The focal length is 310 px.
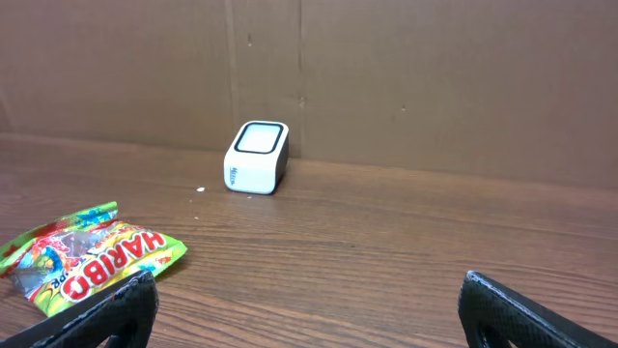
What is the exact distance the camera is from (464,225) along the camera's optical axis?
442mm

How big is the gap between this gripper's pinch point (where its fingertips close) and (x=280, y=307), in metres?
0.241

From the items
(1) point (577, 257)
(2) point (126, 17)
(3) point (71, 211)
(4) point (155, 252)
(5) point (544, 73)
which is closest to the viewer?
(4) point (155, 252)

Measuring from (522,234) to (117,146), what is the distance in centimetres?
80.2

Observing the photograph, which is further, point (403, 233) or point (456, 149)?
point (456, 149)

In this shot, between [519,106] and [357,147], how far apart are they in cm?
28.6

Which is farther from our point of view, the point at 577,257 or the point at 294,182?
the point at 294,182

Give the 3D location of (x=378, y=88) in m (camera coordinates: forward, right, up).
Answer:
(0.571, 0.131, 0.154)

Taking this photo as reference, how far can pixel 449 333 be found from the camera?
11.26 inches

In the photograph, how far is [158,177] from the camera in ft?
1.883

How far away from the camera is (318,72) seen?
0.584 metres

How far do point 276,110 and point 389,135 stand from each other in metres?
0.228

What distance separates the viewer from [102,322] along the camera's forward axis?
0.071 meters

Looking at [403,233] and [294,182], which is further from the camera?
[294,182]

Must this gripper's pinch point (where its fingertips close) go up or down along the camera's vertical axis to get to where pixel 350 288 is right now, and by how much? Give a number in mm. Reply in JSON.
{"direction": "down", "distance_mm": 89}

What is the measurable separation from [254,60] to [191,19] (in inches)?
5.60

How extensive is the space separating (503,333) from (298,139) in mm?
583

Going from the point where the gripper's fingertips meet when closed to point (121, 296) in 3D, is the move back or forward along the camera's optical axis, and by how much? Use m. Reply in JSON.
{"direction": "back", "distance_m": 0.017}

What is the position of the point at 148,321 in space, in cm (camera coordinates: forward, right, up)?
(9.1, -4.6, -4.3)

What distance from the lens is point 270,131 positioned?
0.552m

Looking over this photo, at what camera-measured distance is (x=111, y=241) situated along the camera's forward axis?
0.329m

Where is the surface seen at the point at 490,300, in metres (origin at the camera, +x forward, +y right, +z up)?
(0.079, 0.047, -0.032)

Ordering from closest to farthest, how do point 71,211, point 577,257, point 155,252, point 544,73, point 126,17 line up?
point 155,252, point 577,257, point 71,211, point 544,73, point 126,17

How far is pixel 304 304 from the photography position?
31.6 centimetres

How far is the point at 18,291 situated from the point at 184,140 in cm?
42.7

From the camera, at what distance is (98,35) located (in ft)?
2.135

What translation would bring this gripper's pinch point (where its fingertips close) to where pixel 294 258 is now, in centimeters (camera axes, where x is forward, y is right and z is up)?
(28.3, -1.3, -6.9)
